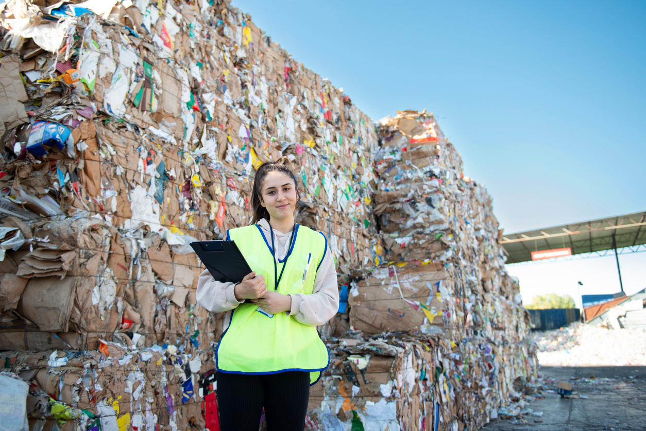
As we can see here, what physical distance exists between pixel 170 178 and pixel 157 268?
22.1 inches

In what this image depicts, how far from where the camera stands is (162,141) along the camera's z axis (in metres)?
2.55

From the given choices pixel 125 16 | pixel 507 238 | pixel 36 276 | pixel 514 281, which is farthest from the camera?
pixel 507 238

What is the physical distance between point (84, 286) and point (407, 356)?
78.7 inches

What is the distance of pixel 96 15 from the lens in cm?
229

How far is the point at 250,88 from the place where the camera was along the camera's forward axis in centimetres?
356

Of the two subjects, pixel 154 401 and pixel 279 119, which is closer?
pixel 154 401

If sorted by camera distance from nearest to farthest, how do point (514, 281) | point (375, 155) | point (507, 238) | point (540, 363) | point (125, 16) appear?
point (125, 16)
point (375, 155)
point (514, 281)
point (540, 363)
point (507, 238)

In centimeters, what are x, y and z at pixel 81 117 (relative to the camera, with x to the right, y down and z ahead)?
(-120, -49, 206)

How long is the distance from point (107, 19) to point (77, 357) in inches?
71.0

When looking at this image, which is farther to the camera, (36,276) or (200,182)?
(200,182)

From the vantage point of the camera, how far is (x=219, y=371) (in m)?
1.29

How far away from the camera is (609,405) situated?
475 centimetres

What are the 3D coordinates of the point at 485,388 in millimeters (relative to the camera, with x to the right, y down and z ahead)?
(1713, 1824, 4398)

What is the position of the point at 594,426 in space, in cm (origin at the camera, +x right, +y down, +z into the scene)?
(238, 185, 364)

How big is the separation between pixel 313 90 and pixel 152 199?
2.70m

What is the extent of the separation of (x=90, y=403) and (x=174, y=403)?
1.65ft

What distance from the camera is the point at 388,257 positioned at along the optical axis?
5141mm

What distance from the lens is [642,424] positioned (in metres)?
3.61

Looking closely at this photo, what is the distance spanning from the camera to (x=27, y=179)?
6.66ft

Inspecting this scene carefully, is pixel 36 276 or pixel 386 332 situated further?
pixel 386 332

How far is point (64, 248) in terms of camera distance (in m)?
1.90

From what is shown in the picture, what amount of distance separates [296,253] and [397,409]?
1.60m
